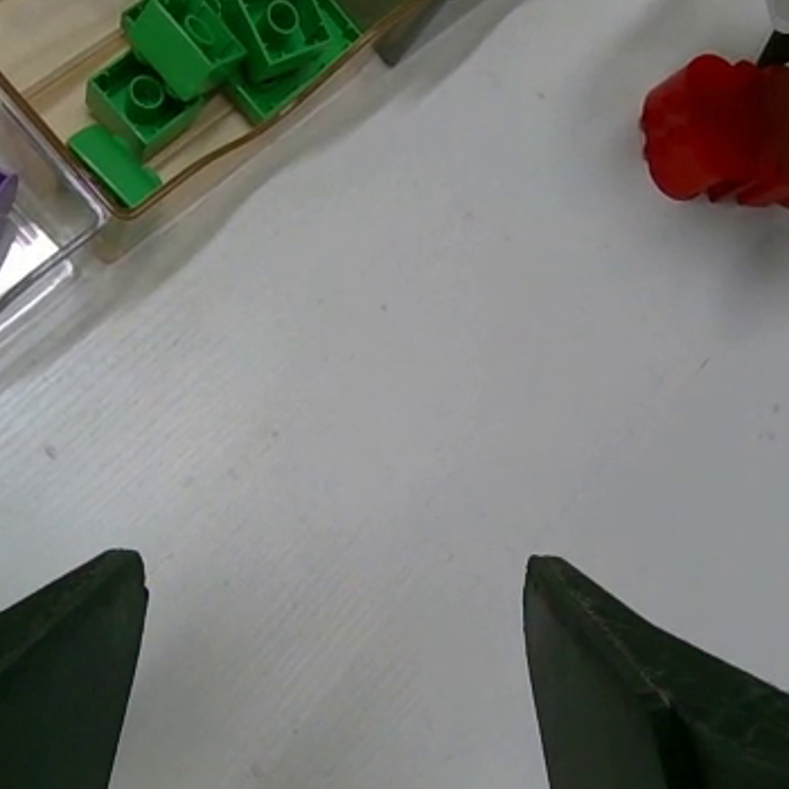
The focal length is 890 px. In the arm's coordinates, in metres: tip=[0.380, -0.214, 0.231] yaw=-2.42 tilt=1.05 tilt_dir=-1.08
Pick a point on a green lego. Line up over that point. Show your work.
Green lego: at (131, 100)
Spot straight below the gripper: (148, 580)
Gap right in the picture: about -0.016 m
Gap up in the picture: about 0.182 m
Picture right, in the arm's axes = (cos(yaw), sin(yaw)) = (cos(-2.42), sin(-2.42)) = (-0.751, -0.661)
Picture up, in the arm's axes = (-sin(yaw), cos(yaw)) = (0.661, -0.751)
Move = gap right * picture right + gap up * picture up = -0.016 * (-0.751, -0.661) + 0.182 * (0.661, -0.751) = (0.132, -0.126) m
Target = tip + move = (0.380, -0.214) + (0.132, -0.126) = (0.512, -0.340) m
Length of the move = sqrt(0.132^2 + (-0.126)^2) = 0.182 m
Lined up before the move (within 0.02 m)? 0.182 >= 0.02, so no
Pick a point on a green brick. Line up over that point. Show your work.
Green brick: at (95, 145)
Spot straight below the gripper: (148, 580)
Gap right in the picture: about -0.029 m
Gap up in the picture: about 0.151 m
Picture right, in the arm's axes = (cos(yaw), sin(yaw)) = (cos(-2.42), sin(-2.42)) = (-0.751, -0.661)
Picture up, in the arm's axes = (-sin(yaw), cos(yaw)) = (0.661, -0.751)
Move = gap right * picture right + gap up * picture up = -0.029 * (-0.751, -0.661) + 0.151 * (0.661, -0.751) = (0.122, -0.094) m
Target = tip + move = (0.380, -0.214) + (0.122, -0.094) = (0.502, -0.308) m
Length of the move = sqrt(0.122^2 + (-0.094)^2) = 0.154 m
Lined up before the move (within 0.02 m)? 0.154 >= 0.02, so no
